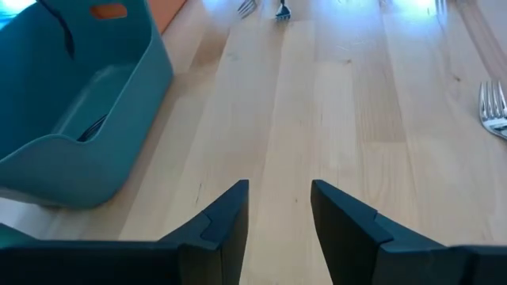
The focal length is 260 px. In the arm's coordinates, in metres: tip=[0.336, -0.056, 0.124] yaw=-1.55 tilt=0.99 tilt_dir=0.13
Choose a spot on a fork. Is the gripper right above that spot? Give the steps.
Fork: pixel (492, 98)
Going straight down, the gripper lands at: (296, 260)
Offset right in the picture: about 0.217 m
Offset up in the picture: about 0.144 m
Picture right, in the arm's axes = (cos(yaw), sin(yaw)) = (cos(-1.55), sin(-1.55)) = (0.021, -1.000)
Picture up, in the arm's axes = (-sin(yaw), cos(yaw)) = (1.000, 0.021)
Move = offset right * picture right + offset up * picture up = 0.217 * (0.021, -1.000) + 0.144 * (1.000, 0.021) = (0.149, -0.214) m
New position = tip + move = (0.336, -0.056) + (0.149, -0.214) = (0.485, -0.270) m
Length of the move = sqrt(0.149^2 + (-0.214)^2) = 0.261 m
Lined up (within 0.02 m)? 0.261 >= 0.02, so no
